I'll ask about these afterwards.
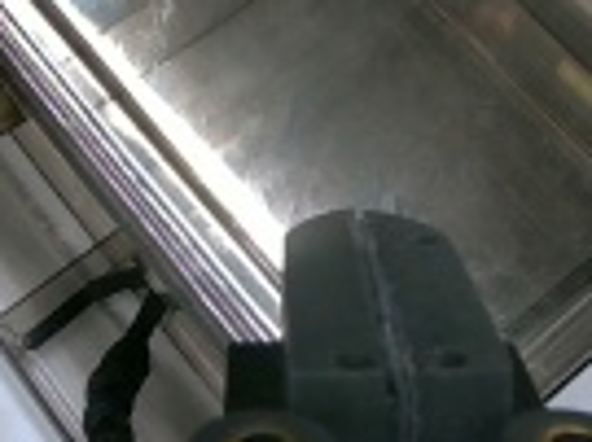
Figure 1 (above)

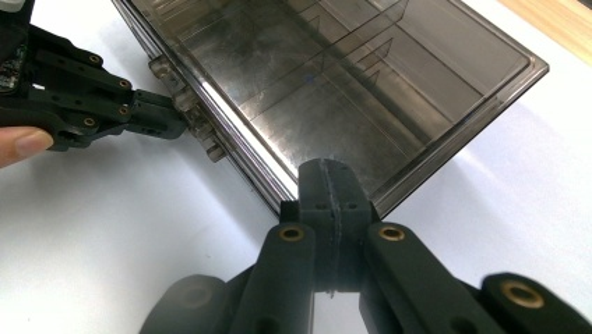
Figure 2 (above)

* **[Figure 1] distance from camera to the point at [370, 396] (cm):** 7.9
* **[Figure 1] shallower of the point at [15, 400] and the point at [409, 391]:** point at [409, 391]
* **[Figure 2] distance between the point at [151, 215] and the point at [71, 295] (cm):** 7.0
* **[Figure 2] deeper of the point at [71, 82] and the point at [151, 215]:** point at [151, 215]
